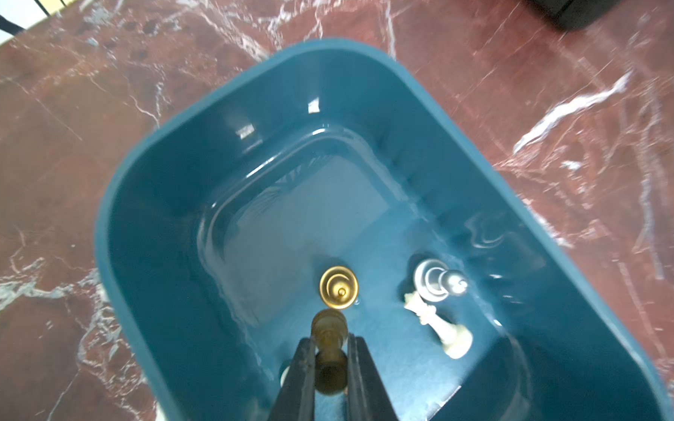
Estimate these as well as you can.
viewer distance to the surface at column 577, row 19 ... 20 centimeters.
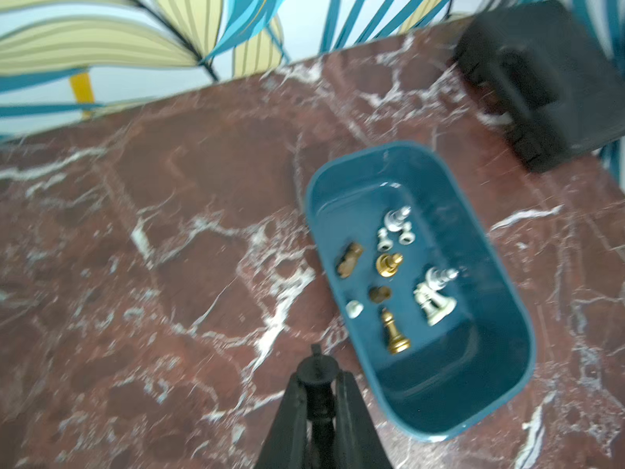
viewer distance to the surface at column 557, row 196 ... 37 centimeters.
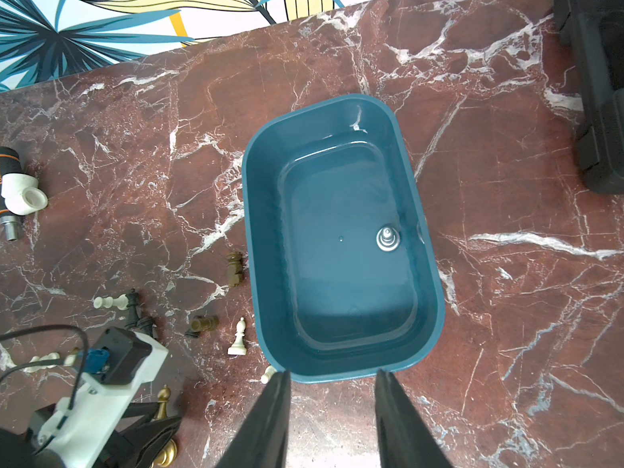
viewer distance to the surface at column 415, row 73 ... 33 centimeters.
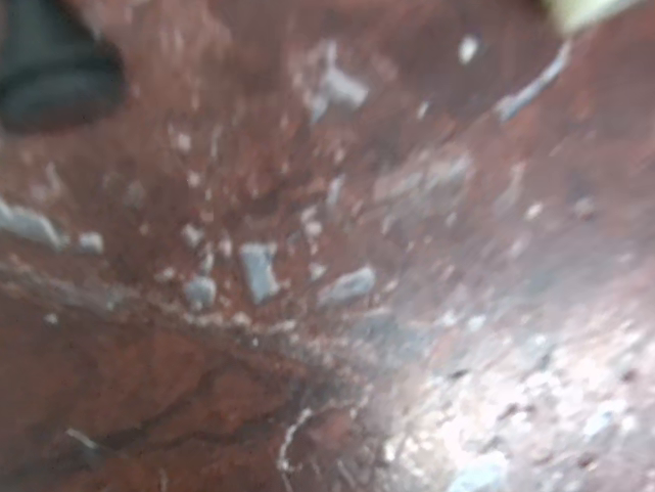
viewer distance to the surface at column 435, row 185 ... 9 centimeters.
